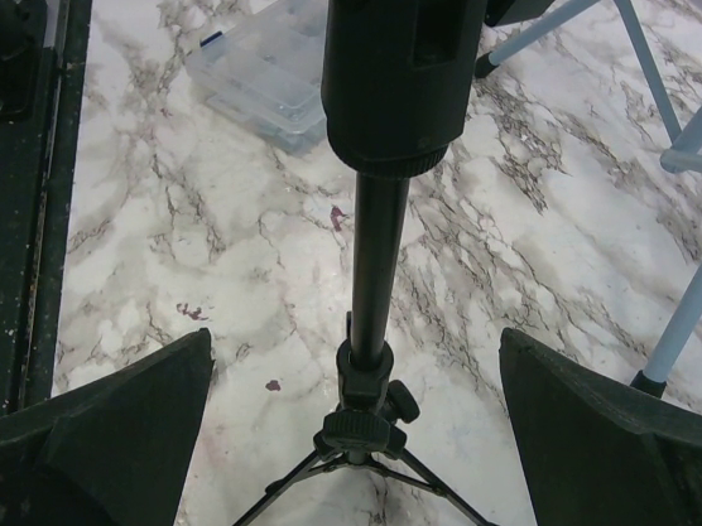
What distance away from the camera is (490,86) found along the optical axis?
0.502m

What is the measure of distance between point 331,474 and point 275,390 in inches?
2.55

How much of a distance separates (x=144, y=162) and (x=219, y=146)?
0.064 meters

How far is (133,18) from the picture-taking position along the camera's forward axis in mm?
557

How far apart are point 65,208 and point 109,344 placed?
14.0 cm

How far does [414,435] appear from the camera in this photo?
12.09 inches

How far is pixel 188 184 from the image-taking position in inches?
16.61

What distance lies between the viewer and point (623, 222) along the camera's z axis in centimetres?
40.5

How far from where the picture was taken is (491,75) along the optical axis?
512 millimetres

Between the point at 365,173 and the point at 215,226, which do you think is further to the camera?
the point at 215,226

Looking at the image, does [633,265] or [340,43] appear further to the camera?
[633,265]

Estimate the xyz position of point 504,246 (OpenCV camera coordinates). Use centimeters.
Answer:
(12.2, -1.3, 39.0)

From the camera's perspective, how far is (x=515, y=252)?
0.386m

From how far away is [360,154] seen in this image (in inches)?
2.97

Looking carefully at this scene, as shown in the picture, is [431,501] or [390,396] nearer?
[390,396]

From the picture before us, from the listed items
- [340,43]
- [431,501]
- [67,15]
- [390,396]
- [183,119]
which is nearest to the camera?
[340,43]

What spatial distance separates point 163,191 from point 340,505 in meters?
0.284

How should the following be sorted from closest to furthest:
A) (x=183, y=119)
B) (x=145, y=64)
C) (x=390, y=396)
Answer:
(x=390, y=396) → (x=183, y=119) → (x=145, y=64)

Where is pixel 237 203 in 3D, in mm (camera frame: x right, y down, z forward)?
(-92, -48, 411)

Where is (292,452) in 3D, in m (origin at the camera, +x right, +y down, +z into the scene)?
(-0.036, 0.116, 0.302)

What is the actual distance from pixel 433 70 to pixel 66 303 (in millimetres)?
368

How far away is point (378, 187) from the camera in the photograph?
9.0 centimetres

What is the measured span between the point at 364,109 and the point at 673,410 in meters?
0.073
